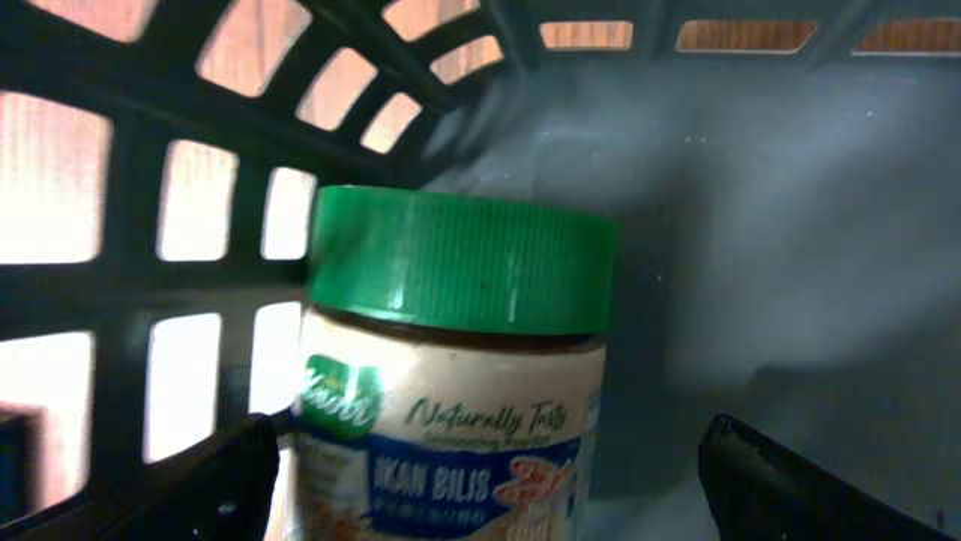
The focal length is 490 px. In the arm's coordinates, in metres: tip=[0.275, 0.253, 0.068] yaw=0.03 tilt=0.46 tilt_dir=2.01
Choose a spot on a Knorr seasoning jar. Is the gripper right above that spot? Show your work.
Knorr seasoning jar: at (458, 284)
Going straight down, the gripper lands at: (480, 443)
Error right in the image ≈ -0.001 m
Error up in the image ≈ 0.031 m
Image right, in the arm's axes = (cos(yaw), sin(yaw)) = (cos(0.03), sin(0.03)) = (1.000, 0.030)
Image up, in the arm's axes = (-sin(yaw), cos(yaw)) = (-0.030, 1.000)
Move = error right × image right + error up × image up = -0.001 × (1.000, 0.030) + 0.031 × (-0.030, 1.000) = (-0.002, 0.031) m
New position = tip + move = (0.275, 0.253) + (-0.002, 0.031) = (0.273, 0.284) m
Distance to move = √((-0.002)² + 0.031²) = 0.031 m
Lined up (within 0.02 m)? 0.031 ≥ 0.02, so no
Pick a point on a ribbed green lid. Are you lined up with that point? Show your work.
Ribbed green lid: at (431, 260)
Going straight down, the gripper lands at: (480, 443)
Error right in the image ≈ -0.005 m
Error up in the image ≈ 0.035 m
Image right, in the arm's axes = (cos(yaw), sin(yaw)) = (cos(0.03), sin(0.03)) = (1.000, 0.030)
Image up, in the arm's axes = (-sin(yaw), cos(yaw)) = (-0.030, 1.000)
Move = error right × image right + error up × image up = -0.005 × (1.000, 0.030) + 0.035 × (-0.030, 1.000) = (-0.006, 0.035) m
New position = tip + move = (0.275, 0.253) + (-0.006, 0.035) = (0.269, 0.288) m
Distance to move = √((-0.006)² + 0.035²) = 0.036 m
Lined up (within 0.02 m)? 0.036 ≥ 0.02, so no
